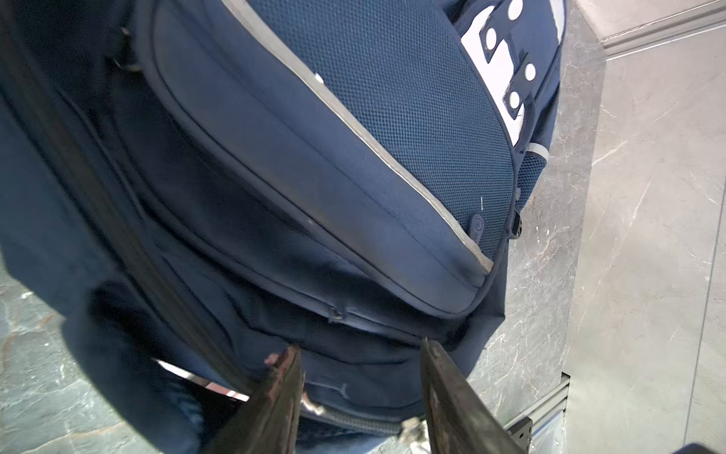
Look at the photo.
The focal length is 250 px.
Ranking the spot at (362,168) and the spot at (613,158) by distance from the camera, which comes out farther? spot at (613,158)
which one closer to camera, the spot at (643,297) or the spot at (489,244)? spot at (489,244)
Give me the depth of the spot at (554,137). (Unit: centimeters) Number only. 45.1
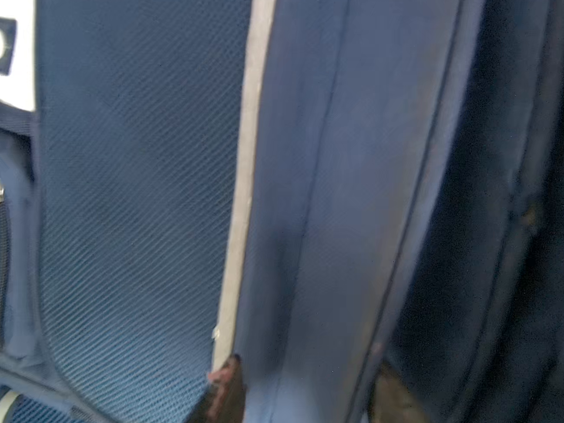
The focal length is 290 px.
which one closer to camera, the spot at (65,7) or the spot at (27,410)? spot at (65,7)
Give me the depth of the spot at (213,187). (Unit: centimeters) Number only. 10.9
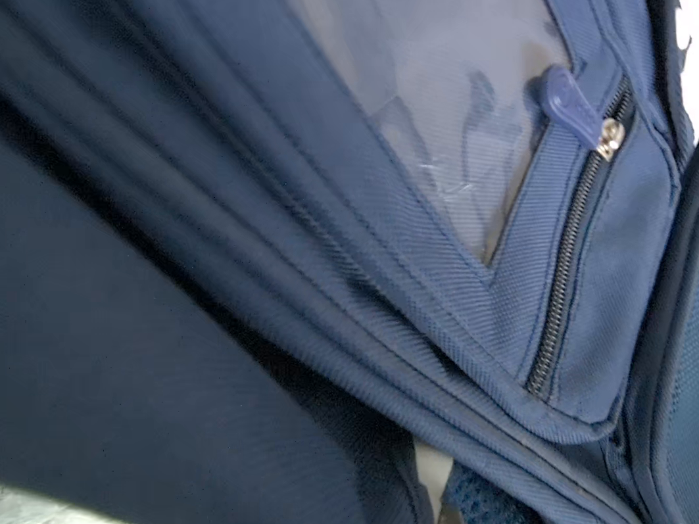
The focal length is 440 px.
which one closer to camera, the spot at (696,306) or the spot at (530,323)? spot at (530,323)
Give me the depth of the spot at (439,22). (Unit: centimeters) Number only. 10.7
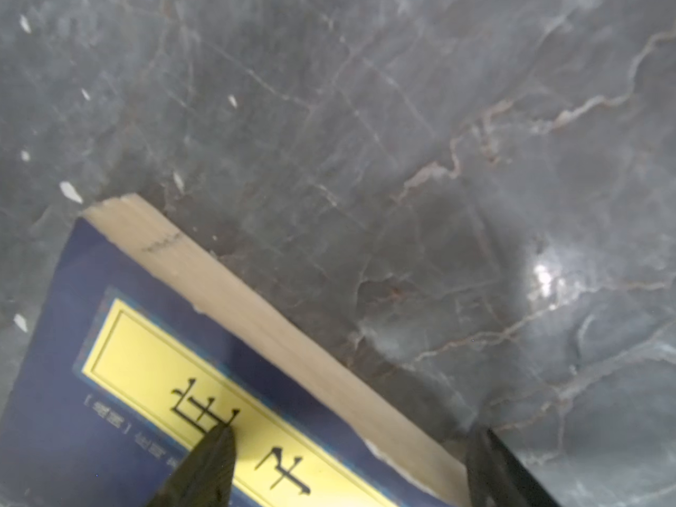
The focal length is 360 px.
which one closer to camera, the spot at (261,293) or the spot at (568,211)? spot at (568,211)
Give me the depth of the spot at (141,361). (Unit: centimeters) Number only. 9.0
